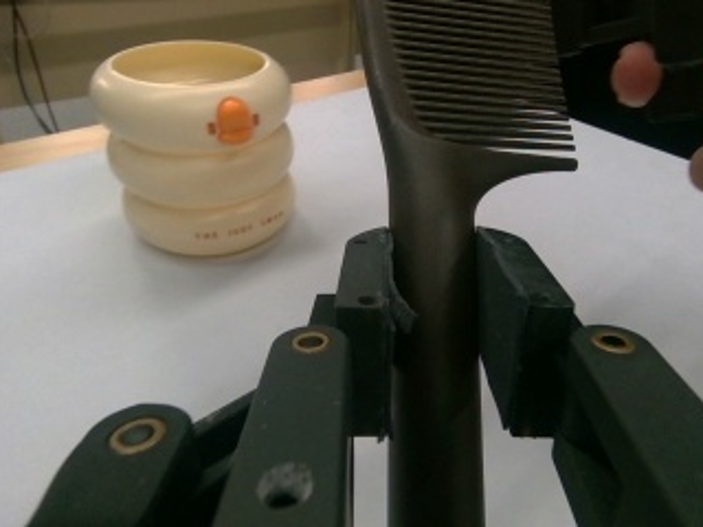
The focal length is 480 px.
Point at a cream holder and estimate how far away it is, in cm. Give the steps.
Location: (187, 95)
Opposite edges: (91, 96), (288, 96)
Span in the image = 288 - 91 = 197 px
Physical span ≈ 9.6 cm
Distance from the camera = focal length · physical span / span in the image = 480 · 9.6 / 197 = 23.4 cm
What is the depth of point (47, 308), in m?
0.241
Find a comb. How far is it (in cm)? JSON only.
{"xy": [458, 53], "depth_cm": 10.0}
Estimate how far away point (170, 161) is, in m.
0.241
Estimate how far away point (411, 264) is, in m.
0.089
